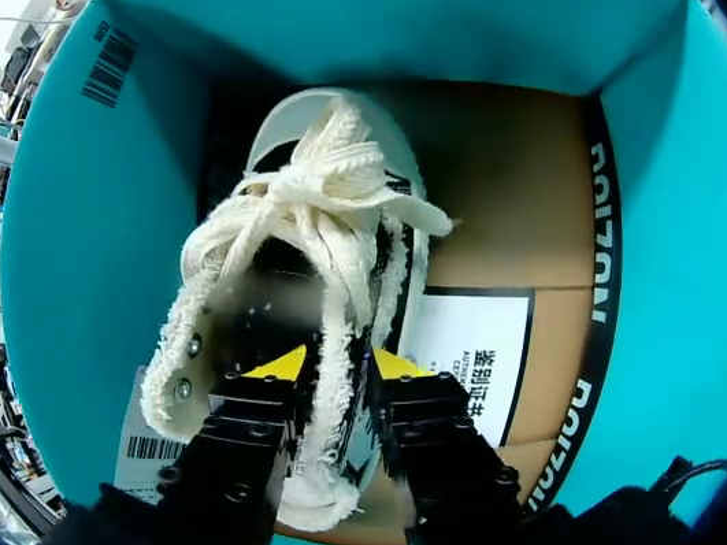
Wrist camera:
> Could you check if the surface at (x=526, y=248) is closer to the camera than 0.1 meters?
nope
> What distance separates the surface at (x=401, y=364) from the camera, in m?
roughly 0.100 meters
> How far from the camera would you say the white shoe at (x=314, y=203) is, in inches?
roughly 3.4 inches
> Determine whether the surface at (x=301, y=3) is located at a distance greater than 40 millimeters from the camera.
yep
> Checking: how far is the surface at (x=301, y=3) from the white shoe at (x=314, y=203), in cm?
roughly 10.6 centimeters
